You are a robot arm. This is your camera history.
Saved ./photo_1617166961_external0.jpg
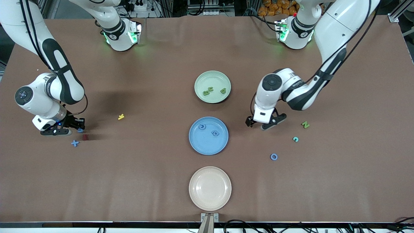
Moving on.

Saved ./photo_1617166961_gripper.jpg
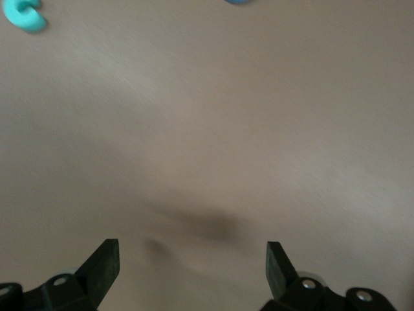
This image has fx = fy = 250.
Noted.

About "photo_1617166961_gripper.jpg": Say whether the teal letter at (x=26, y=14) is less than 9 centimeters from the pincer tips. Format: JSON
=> {"estimate": false}
